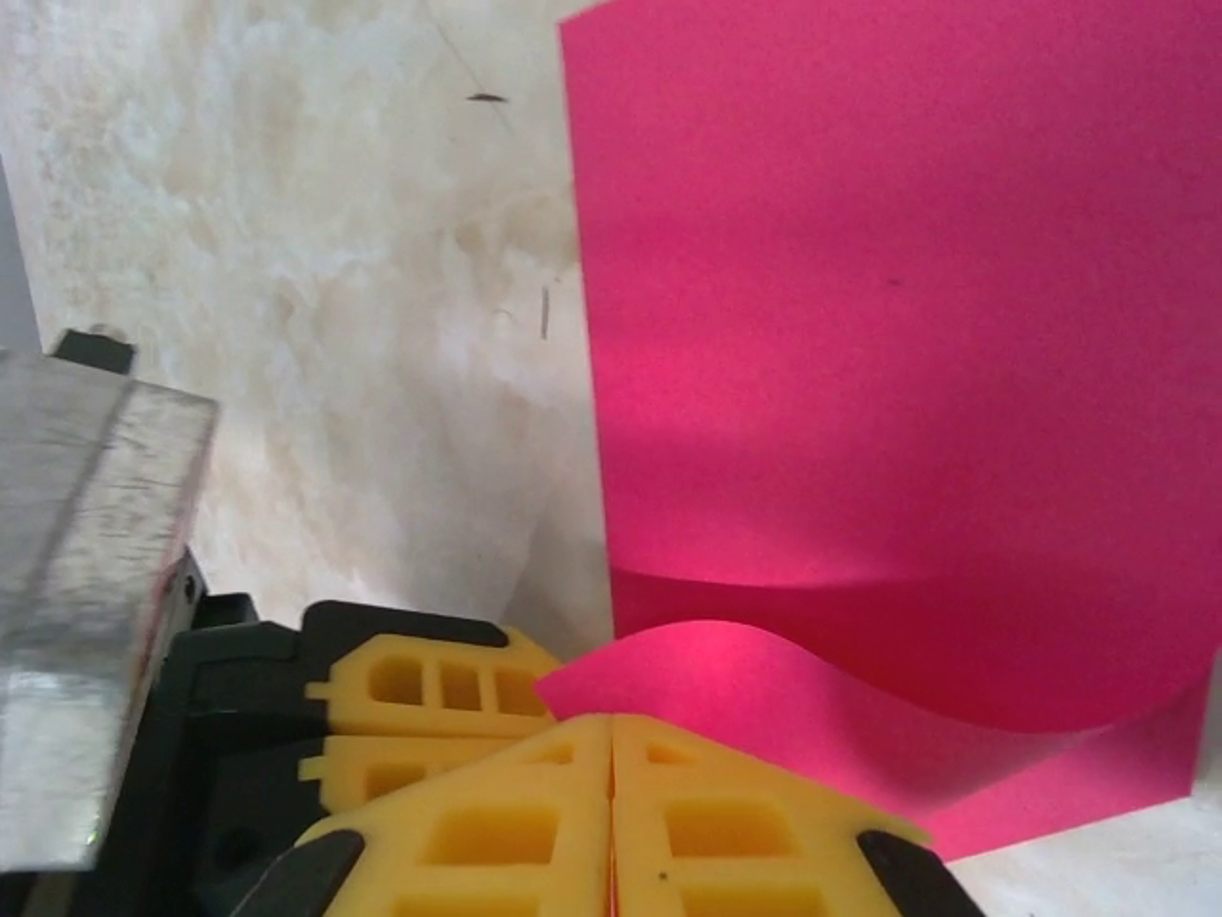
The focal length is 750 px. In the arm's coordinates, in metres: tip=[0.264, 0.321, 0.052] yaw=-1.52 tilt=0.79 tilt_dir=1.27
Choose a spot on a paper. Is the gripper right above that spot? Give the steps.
Paper: pixel (902, 243)
Going straight down, the gripper lands at: (776, 653)
Offset right in the picture ~ 0.015 m
Offset up in the picture ~ 0.062 m
Picture right, in the arm's axes = (cos(yaw), sin(yaw)) = (cos(-1.52), sin(-1.52)) = (0.051, -0.999)
Picture up, in the arm's axes = (-sin(yaw), cos(yaw)) = (0.999, 0.051)
Move = offset right * picture right + offset up * picture up = 0.015 * (0.051, -0.999) + 0.062 * (0.999, 0.051) = (0.063, -0.012) m
New position = tip + move = (0.264, 0.321) + (0.063, -0.012) = (0.327, 0.309) m
Length of the move = sqrt(0.063**2 + (-0.012)**2) = 0.064 m
Lined up (within 0.02 m)? 0.064 >= 0.02, so no
